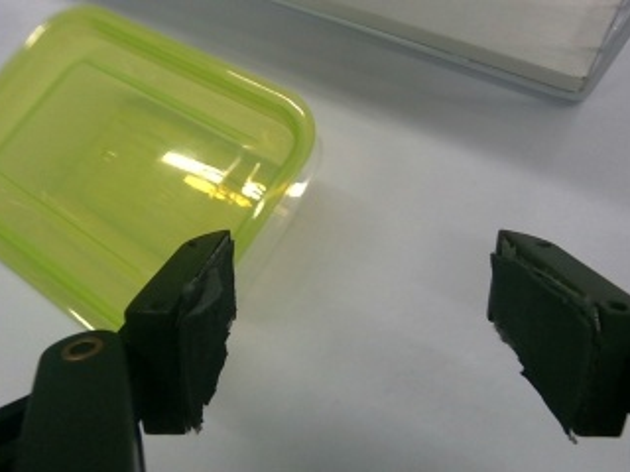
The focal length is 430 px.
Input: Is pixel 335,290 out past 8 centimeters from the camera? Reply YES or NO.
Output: YES
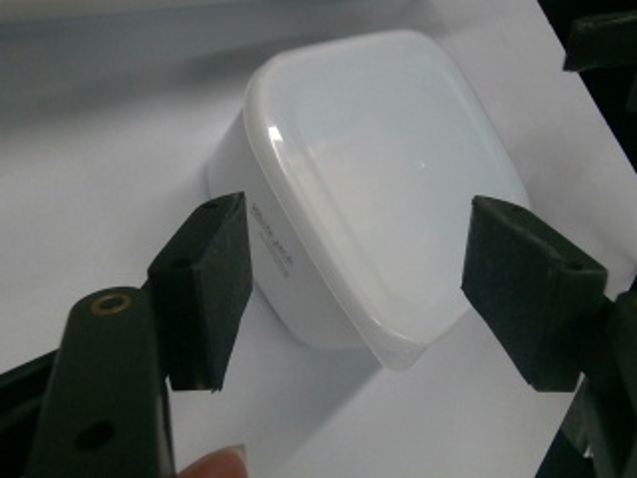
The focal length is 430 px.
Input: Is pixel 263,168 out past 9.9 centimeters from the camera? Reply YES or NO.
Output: YES
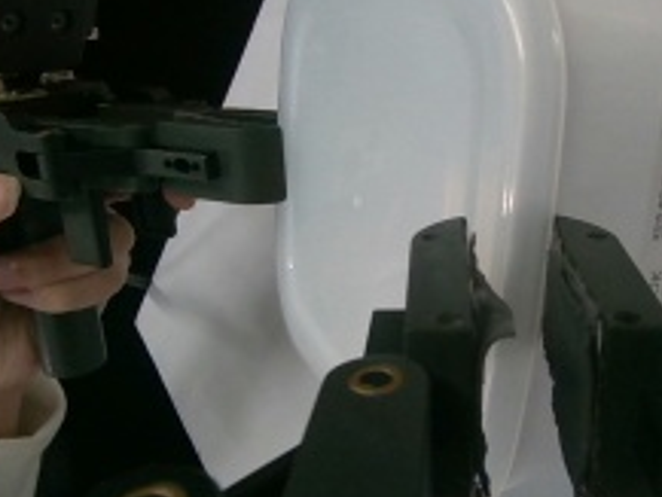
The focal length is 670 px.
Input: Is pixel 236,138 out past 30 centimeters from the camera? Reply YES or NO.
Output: NO
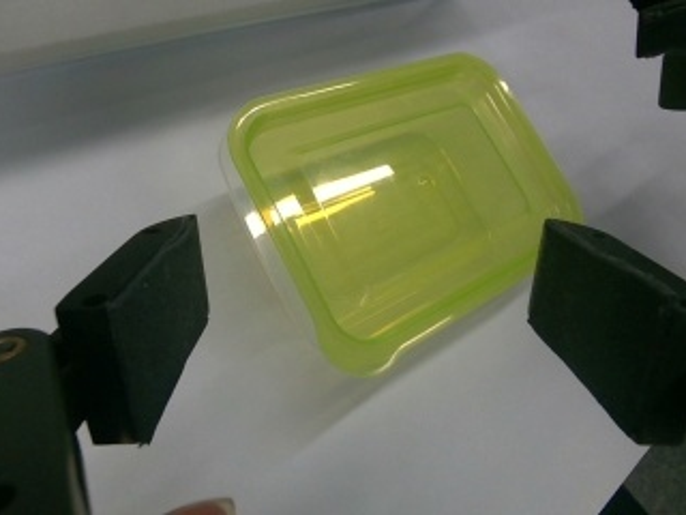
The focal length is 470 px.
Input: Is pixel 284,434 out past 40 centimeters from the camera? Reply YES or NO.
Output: NO
